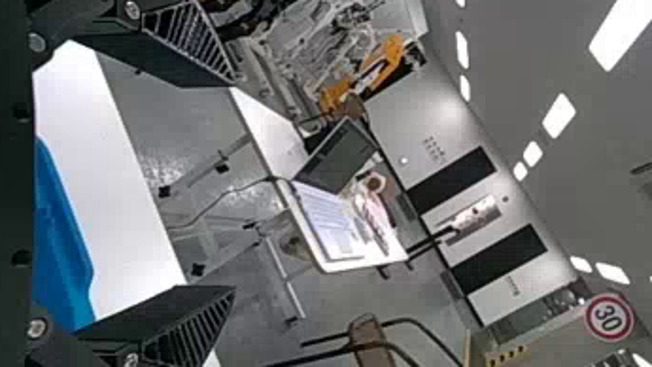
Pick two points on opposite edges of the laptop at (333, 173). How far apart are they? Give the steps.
True size: about 34.1 cm
Edges: (324, 249), (340, 122)
Size in pixels = sqrt((340 - 324)^2 + (249 - 122)^2) = 128 px
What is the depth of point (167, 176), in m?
1.949
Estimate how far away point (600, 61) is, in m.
3.350
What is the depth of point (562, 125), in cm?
498.8
